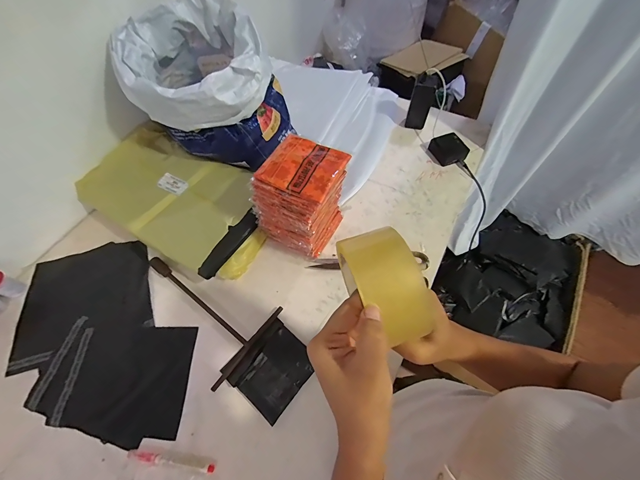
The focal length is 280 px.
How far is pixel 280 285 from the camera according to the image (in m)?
0.599

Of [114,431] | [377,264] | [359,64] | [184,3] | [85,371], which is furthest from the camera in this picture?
[359,64]

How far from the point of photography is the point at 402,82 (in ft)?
4.335

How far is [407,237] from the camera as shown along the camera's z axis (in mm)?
656

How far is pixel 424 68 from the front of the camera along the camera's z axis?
3.988 feet

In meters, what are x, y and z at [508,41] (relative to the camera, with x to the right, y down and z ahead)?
(0.469, -0.495, 0.702)

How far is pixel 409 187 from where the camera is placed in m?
0.716

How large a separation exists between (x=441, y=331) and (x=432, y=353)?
0.073 feet

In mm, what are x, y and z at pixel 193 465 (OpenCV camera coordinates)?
(-199, 355, 445)

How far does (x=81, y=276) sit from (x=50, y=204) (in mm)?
182

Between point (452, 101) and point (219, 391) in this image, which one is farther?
point (452, 101)

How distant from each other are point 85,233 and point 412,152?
33.77 inches

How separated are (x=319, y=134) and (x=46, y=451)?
34.03 inches

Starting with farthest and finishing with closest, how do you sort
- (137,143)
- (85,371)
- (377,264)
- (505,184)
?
(505,184) > (137,143) > (85,371) > (377,264)

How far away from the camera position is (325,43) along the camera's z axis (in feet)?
4.255

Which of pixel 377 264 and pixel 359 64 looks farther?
pixel 359 64

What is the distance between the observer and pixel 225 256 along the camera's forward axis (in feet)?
1.877

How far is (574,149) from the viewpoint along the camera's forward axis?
84.7 cm

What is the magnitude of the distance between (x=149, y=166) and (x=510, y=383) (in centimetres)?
79.1

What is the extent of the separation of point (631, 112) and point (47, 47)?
1.298 metres

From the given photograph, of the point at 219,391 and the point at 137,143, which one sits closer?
the point at 219,391

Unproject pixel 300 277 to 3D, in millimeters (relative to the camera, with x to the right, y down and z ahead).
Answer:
(-42, 79, 601)

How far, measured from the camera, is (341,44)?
4.049 ft
